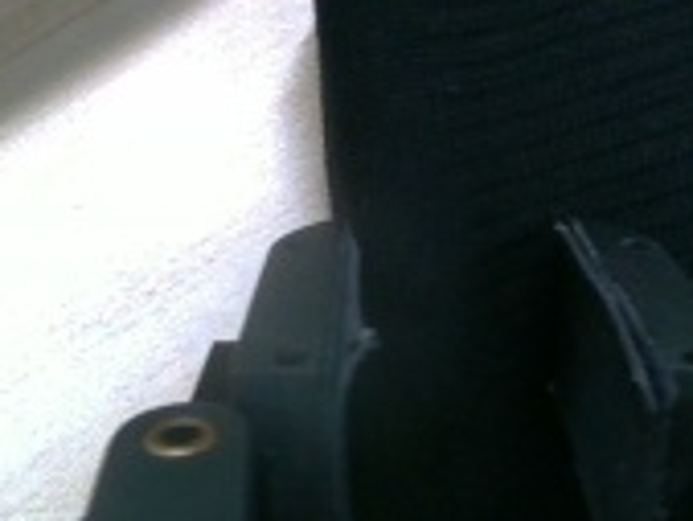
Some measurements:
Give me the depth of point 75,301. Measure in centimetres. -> 11.0 cm.
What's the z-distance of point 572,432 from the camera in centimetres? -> 9.2 cm.
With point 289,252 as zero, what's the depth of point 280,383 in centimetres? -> -2.1 cm.
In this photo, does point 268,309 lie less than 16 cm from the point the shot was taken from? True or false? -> True.
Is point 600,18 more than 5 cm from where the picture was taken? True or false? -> True.
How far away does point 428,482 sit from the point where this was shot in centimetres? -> 9.2 cm.
